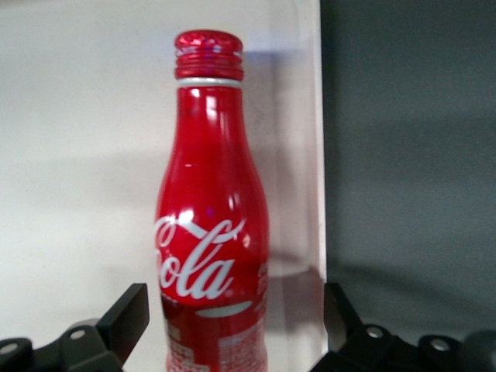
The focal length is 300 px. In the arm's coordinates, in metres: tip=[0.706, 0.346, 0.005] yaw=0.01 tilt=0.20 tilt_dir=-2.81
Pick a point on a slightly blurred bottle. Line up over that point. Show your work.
Slightly blurred bottle: at (211, 225)
Going straight down, the gripper lands at: (232, 288)
Error right in the picture ≈ 0.000 m
Error up in the picture ≈ 0.045 m
Picture right, in the arm's axes = (cos(yaw), sin(yaw)) = (cos(0.01), sin(0.01)) = (1.000, 0.010)
Picture up, in the arm's axes = (-sin(yaw), cos(yaw)) = (-0.010, 1.000)
Move = error right × picture right + error up × picture up = 0.000 × (1.000, 0.010) + 0.045 × (-0.010, 1.000) = (0.000, 0.045) m
New position = tip + move = (0.706, 0.346) + (0.000, 0.045) = (0.706, 0.391) m
Distance to move = √(0.000² + 0.045²) = 0.045 m
Lined up before the move (within 0.02 m)? 0.045 ≥ 0.02, so no
